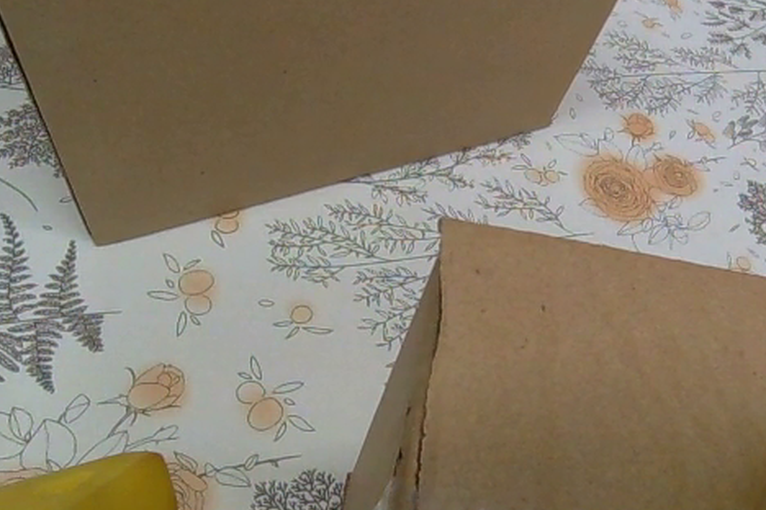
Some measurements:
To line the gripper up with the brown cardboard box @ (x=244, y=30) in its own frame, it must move 4.6 cm up.
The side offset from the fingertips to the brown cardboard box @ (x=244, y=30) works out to 7.4 cm to the left.
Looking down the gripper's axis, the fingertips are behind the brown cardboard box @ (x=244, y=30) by 13.6 cm.
